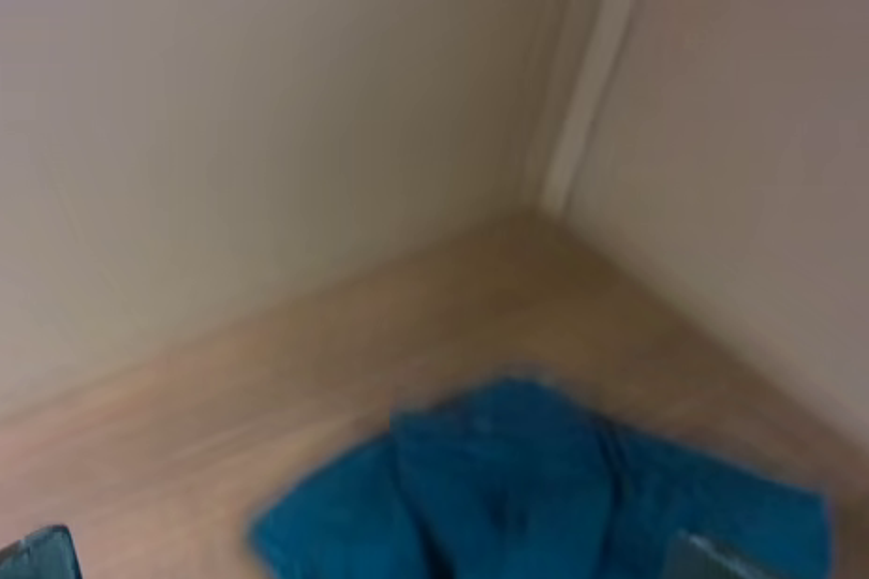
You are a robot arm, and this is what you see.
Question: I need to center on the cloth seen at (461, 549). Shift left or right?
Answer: right

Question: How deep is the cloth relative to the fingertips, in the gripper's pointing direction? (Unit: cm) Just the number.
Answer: 22.2

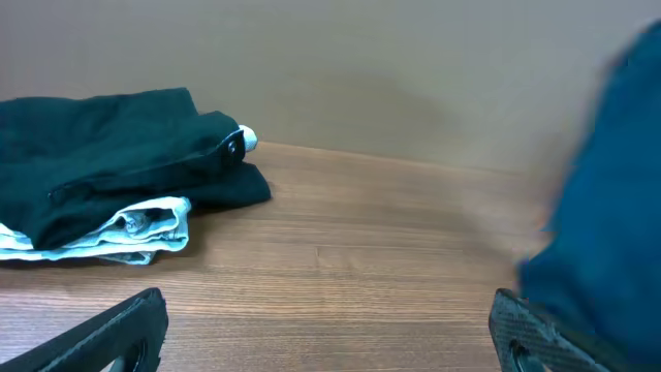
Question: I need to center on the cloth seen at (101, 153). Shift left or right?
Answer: left

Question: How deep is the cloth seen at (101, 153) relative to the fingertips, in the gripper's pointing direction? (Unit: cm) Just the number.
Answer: 23.4

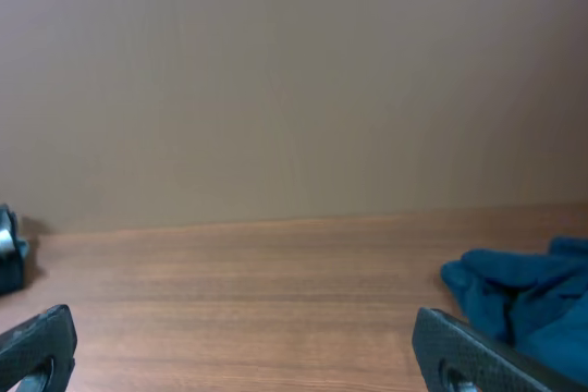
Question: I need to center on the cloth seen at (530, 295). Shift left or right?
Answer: right

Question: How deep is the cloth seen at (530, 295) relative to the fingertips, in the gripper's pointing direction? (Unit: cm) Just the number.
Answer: 17.6

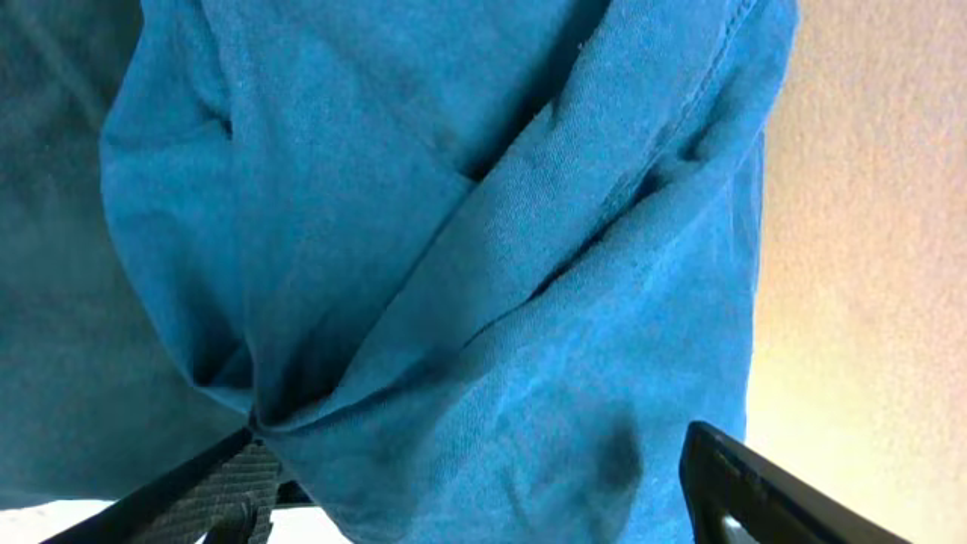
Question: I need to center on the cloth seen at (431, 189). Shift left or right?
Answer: left

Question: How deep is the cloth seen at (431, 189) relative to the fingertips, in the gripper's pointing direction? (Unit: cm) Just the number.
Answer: 3.9

